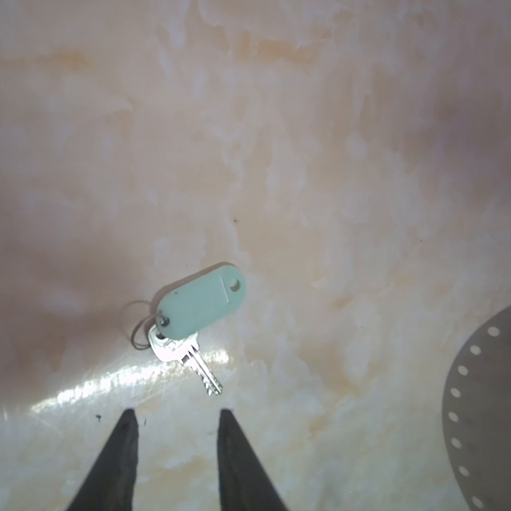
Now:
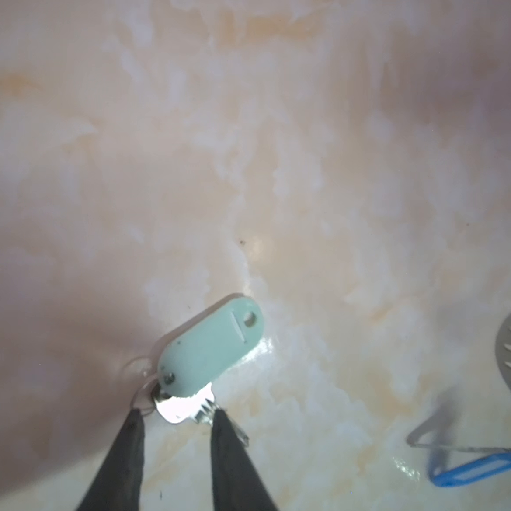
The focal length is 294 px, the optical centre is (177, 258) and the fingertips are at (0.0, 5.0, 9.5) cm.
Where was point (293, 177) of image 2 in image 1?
[282, 174]
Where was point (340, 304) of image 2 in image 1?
[309, 288]
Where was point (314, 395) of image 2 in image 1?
[280, 361]
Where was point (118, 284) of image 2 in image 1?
[133, 236]
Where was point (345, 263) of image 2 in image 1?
[317, 254]
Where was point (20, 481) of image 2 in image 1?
[33, 385]
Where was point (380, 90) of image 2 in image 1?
[360, 117]
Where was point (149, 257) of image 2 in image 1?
[160, 218]
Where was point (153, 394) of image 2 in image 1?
[149, 333]
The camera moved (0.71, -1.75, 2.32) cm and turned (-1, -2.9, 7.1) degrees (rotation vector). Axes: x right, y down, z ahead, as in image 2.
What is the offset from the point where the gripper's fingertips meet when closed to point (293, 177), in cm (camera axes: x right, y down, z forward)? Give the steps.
Match in image 1: (282, 174)
Lens distortion: small, but non-square pixels can throw off triangulation
Depth by eye ≈ 12.5 cm
Right of the camera ≈ 4.9 cm
Down from the camera ≈ -3.2 cm
Offset = (right, down, depth) - fingertips = (4.9, -3.2, 12.5) - (0.0, 5.0, 9.5) = (4.9, -8.2, 3.0) cm
Would closing now pinch that exact spot? no
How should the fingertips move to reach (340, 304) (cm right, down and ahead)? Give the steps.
Match in image 1: (309, 288)
Lens distortion: small
Without the rotation = (309, 288) rotated by (1, 2.9, -7.1) degrees = (330, 266)
Parallax in y = 266 - 304 = -38 px
Pixels from centre = 266 - 258 = 8 px
Depth = (focal length · move down - pixels from centre · move ahead) / parallax = (294 · (-1.75) - 8 · 2.32) / (-38) = (-514.5 - 18.56) / (-38) = -533.06 / (-38) = 14.0 cm
Right of the camera = (x - centre x) · depth / focal length = (340 - 177) · 14.0 / 294 = 7.8 cm
Down from the camera = (y - centre y) · depth / focal length = (304 - 258) · 14.0 / 294 = 2.2 cm
Offset = (right, down, depth) - fingertips = (7.8, 2.2, 14.0) - (0.0, 5.0, 9.5) = (7.8, -2.8, 4.5) cm
Would closing now pinch that exact spot? no
